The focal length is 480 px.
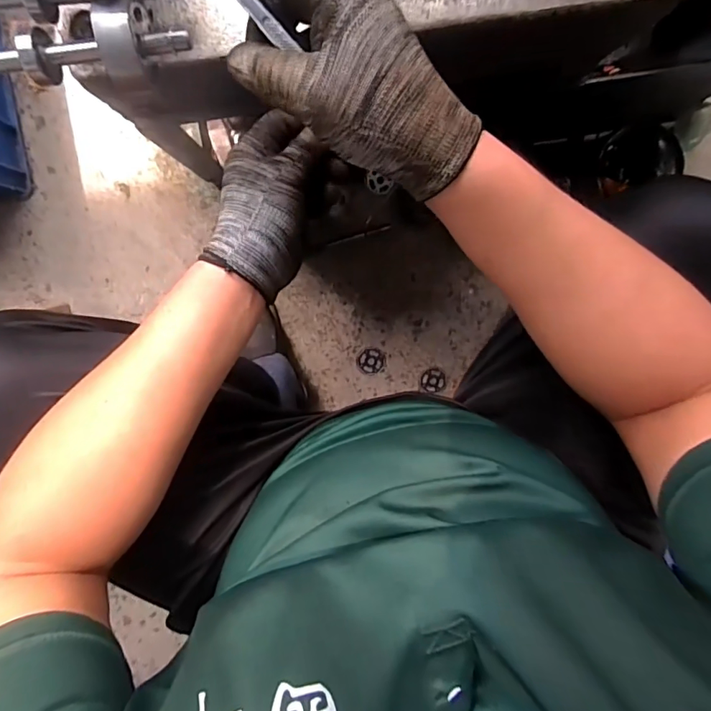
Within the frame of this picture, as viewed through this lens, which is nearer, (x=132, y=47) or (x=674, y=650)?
(x=674, y=650)

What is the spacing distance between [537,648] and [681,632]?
6.2cm

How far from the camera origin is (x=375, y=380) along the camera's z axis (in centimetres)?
84.6

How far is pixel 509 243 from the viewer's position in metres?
0.29

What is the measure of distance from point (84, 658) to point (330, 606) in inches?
5.40

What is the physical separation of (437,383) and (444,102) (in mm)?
638

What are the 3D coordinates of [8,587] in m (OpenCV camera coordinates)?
(-0.204, 0.137, 0.280)

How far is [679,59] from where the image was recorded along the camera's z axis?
54.3cm

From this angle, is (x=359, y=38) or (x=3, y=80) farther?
(x=3, y=80)

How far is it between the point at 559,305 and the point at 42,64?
34.6 centimetres

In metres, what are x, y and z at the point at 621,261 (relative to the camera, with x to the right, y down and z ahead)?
(0.168, -0.060, 0.304)

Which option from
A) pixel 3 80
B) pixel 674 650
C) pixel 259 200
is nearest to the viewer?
pixel 674 650

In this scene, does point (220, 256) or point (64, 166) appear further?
point (64, 166)

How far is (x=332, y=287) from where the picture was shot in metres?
0.81

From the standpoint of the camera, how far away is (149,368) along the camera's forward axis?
0.33 metres

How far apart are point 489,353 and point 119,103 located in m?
0.41

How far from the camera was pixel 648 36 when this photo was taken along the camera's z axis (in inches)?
19.81

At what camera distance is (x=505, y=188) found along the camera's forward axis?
25.4cm

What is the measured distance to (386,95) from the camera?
0.24 meters

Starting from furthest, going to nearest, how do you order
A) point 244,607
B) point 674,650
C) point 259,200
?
point 259,200 → point 244,607 → point 674,650

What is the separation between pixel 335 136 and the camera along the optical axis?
0.828ft

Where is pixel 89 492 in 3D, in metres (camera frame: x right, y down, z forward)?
(-0.170, 0.087, 0.303)

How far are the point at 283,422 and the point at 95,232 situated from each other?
0.52m
